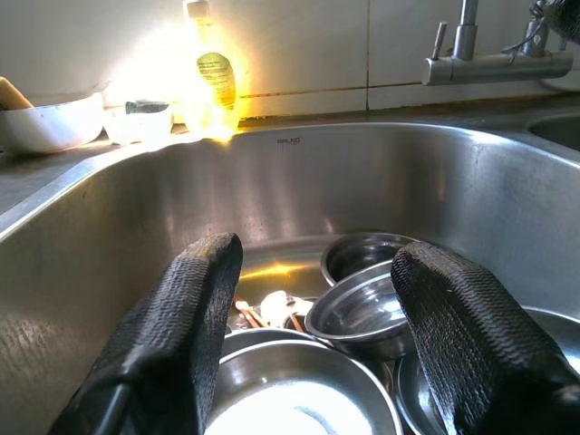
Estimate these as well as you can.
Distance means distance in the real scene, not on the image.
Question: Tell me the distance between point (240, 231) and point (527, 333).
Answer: 47.8 centimetres.

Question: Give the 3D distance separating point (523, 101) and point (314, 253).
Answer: 36.9 centimetres.

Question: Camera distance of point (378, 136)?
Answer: 48.2 centimetres.

